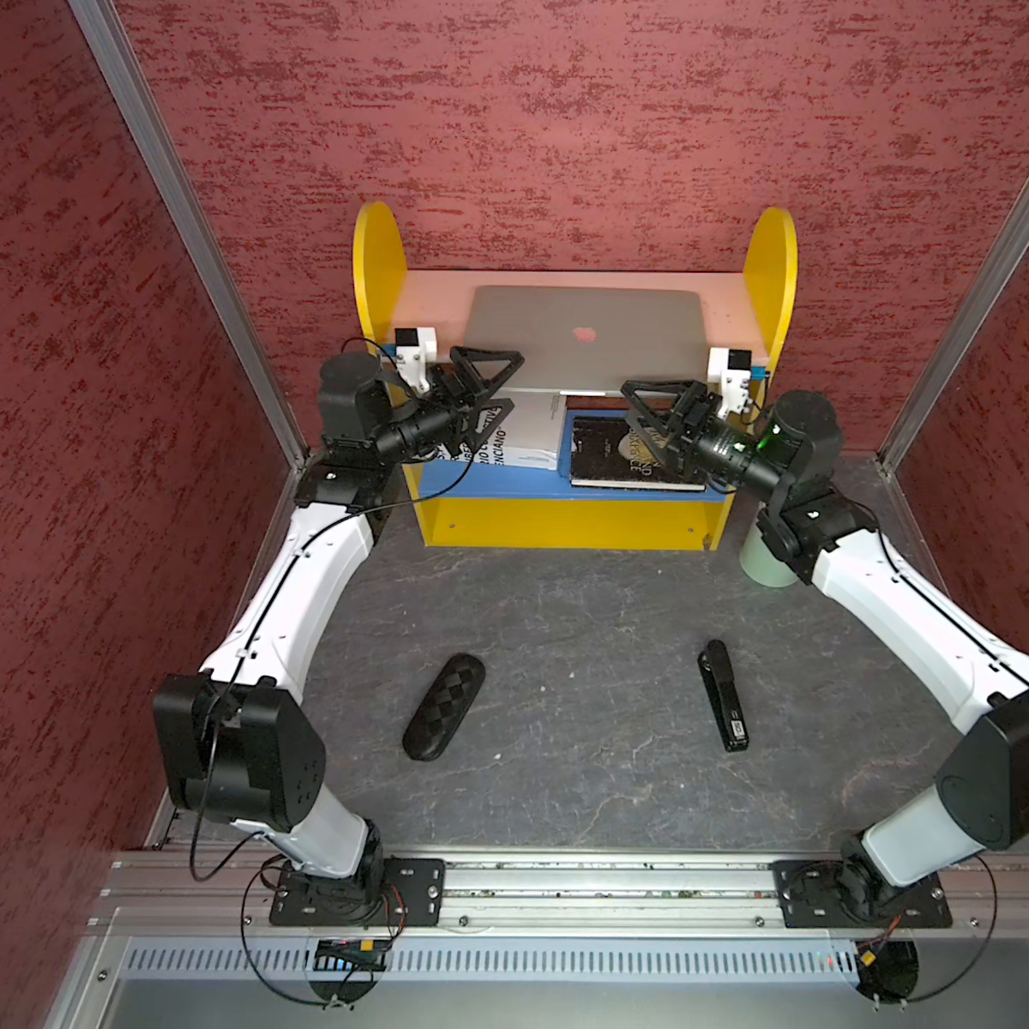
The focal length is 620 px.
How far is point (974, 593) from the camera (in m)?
1.02
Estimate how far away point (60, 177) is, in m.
0.69
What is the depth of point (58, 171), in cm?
68.4
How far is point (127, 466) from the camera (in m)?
0.80
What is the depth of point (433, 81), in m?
0.77
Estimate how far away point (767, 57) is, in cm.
74.8
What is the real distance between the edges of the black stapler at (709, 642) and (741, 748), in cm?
14.9
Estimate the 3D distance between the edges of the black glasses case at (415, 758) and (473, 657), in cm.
15.6
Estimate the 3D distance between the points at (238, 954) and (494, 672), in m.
0.44
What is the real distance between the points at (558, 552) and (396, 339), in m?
0.50
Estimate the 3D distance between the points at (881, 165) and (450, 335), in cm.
63.4
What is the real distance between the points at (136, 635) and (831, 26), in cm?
113.7
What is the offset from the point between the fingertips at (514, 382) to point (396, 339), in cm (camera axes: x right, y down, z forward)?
-12.9, -4.1, -2.9
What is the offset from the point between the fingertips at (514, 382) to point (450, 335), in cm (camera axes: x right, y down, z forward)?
-8.9, -7.7, 8.1
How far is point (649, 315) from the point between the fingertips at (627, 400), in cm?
17.5
